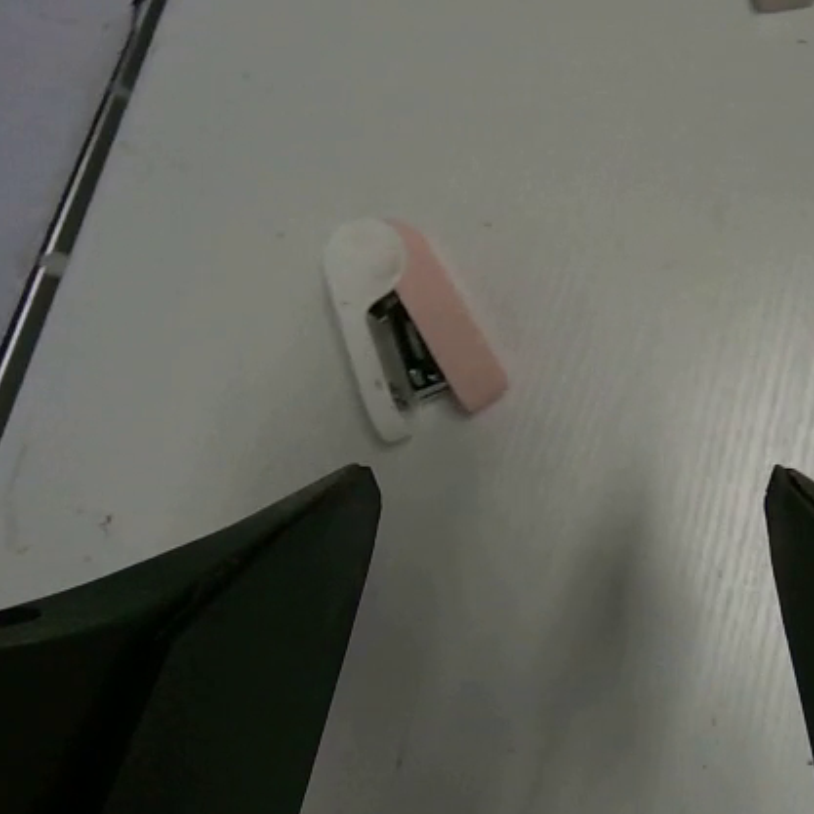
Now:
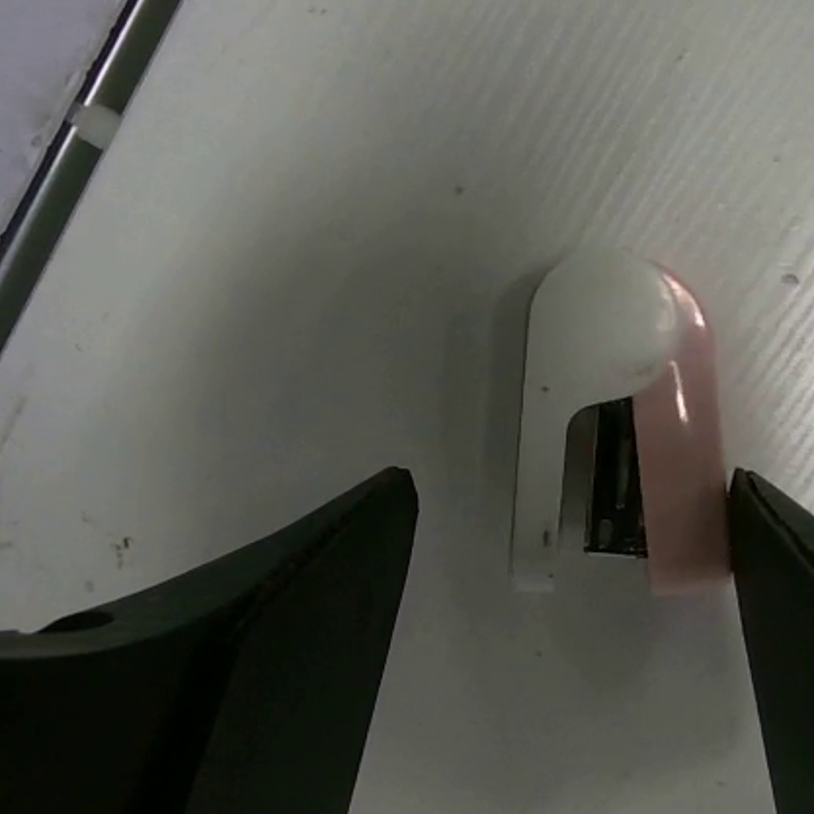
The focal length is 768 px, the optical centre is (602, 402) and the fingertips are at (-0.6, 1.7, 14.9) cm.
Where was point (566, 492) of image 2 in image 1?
[382, 360]
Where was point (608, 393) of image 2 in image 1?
[379, 292]
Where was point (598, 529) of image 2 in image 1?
[412, 377]
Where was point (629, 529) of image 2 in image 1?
[429, 370]
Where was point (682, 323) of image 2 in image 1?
[404, 238]
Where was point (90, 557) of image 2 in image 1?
[86, 538]
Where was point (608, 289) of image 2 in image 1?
[358, 235]
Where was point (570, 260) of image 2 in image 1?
[336, 231]
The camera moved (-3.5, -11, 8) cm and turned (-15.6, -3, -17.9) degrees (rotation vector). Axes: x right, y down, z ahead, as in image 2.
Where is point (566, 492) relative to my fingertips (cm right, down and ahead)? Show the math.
Same point in image 1: (382, 360)
Lens distortion: small
With the camera's turn undone = (382, 360) rotated by (15.6, 3, 17.9) degrees = (470, 82)
Parallax in y = 82 - 492 = -410 px
Pixels from centre = 82 - 402 = -320 px
Depth = (focal length * move down - pixels from centre * move ahead) / parallax = (768 * (-11) - (-320) * 8) / (-410) = (-8448 - (-2560)) / (-410) = -5888 / (-410) = 14.4 cm
Right of the camera = (x - centre x) * depth / focal length = (566 - 602) * 14.4 / 768 = -0.7 cm
Down from the camera = (y - centre y) * depth / focal length = (492 - 402) * 14.4 / 768 = 1.7 cm
From the fingertips = (right, down, depth) - fingertips = (-0.7, 1.7, 14.4) - (-0.6, 1.7, 14.9) = (-0.1, 0.0, -0.5) cm
Between the fingers? yes
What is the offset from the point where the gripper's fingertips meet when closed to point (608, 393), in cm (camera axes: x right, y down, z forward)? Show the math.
Same point in image 1: (379, 292)
Lens distortion: small
With the camera's turn undone = (379, 292) rotated by (15.6, 3, 17.9) degrees = (485, 6)
Parallax in y = 6 - 393 = -387 px
Pixels from centre = 6 - 402 = -396 px
Depth = (focal length * move down - pixels from centre * move ahead) / parallax = (768 * (-11) - (-396) * 8) / (-387) = (-8448 - (-3168)) / (-387) = -5280 / (-387) = 13.6 cm
Right of the camera = (x - centre x) * depth / focal length = (608 - 602) * 13.6 / 768 = 0.1 cm
Down from the camera = (y - centre y) * depth / focal length = (393 - 402) * 13.6 / 768 = -0.2 cm
From the fingertips = (right, down, depth) - fingertips = (0.1, -0.2, 13.6) - (-0.6, 1.7, 14.9) = (0.7, -1.9, -1.3) cm
Between the fingers? no
